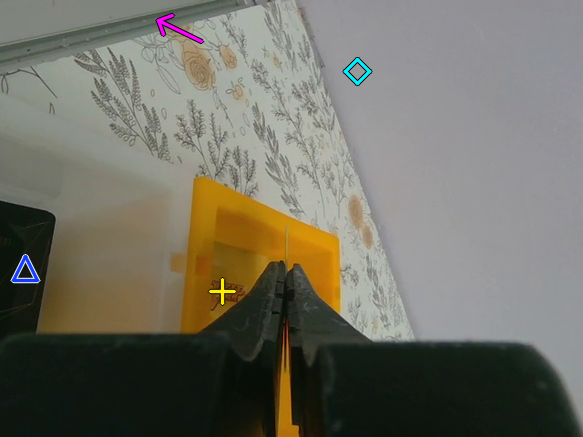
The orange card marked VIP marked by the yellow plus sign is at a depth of 20.8 cm.
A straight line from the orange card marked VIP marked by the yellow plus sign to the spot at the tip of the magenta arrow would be 18.6 cm long.
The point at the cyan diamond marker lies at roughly 42.0 cm from the camera.
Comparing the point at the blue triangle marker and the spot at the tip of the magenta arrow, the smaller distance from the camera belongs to the point at the blue triangle marker.
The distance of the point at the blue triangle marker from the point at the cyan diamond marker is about 36.9 cm.
